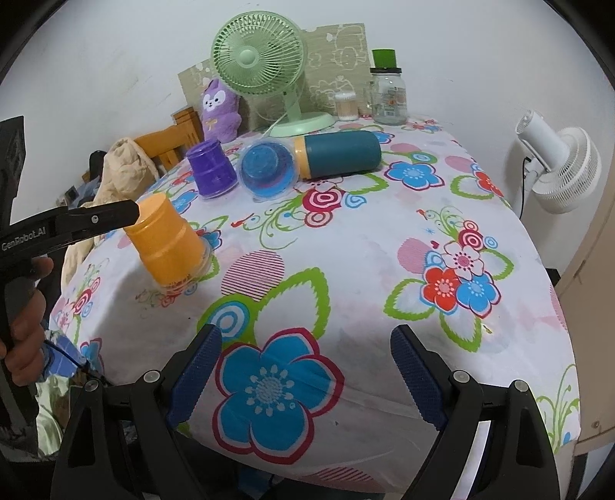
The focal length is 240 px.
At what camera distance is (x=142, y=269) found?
251 mm

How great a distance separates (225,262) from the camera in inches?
8.82

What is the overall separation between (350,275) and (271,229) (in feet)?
0.34

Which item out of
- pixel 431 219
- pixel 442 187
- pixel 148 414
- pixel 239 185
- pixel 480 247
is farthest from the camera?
pixel 239 185

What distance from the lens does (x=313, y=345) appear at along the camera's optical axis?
149mm

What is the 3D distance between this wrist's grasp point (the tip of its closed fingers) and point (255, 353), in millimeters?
49

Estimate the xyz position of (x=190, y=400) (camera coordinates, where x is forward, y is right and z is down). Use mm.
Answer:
(71, -44, 52)

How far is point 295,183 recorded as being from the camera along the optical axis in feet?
0.98

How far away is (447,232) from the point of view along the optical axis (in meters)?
0.19

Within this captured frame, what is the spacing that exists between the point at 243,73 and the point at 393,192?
404 millimetres

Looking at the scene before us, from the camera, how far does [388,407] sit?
0.365ft

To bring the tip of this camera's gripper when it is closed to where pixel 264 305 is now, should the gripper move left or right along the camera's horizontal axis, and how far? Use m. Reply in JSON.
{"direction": "left", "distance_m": 0.033}

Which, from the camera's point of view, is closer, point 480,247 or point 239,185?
point 480,247

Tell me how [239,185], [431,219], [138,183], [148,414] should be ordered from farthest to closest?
[138,183]
[239,185]
[431,219]
[148,414]

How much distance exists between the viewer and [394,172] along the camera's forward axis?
0.29 meters

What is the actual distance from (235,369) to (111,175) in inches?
35.22

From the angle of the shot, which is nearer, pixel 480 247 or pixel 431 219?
pixel 480 247

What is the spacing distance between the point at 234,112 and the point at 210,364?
68.4 cm

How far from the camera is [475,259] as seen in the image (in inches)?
6.53

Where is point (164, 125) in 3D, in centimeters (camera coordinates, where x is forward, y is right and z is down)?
(66.5, -53.3, -52.2)

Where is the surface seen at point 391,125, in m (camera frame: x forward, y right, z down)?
(0.445, 0.193, -0.310)

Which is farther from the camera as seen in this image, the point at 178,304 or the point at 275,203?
the point at 275,203

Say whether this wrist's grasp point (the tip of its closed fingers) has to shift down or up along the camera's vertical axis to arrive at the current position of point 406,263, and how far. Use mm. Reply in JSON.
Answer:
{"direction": "up", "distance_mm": 36}

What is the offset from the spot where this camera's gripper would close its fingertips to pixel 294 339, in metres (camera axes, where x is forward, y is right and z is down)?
(0.026, -0.009, 0.015)

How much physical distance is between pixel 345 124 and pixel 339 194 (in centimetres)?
34.1

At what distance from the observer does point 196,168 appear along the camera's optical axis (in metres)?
0.30

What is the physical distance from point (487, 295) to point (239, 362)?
190 mm
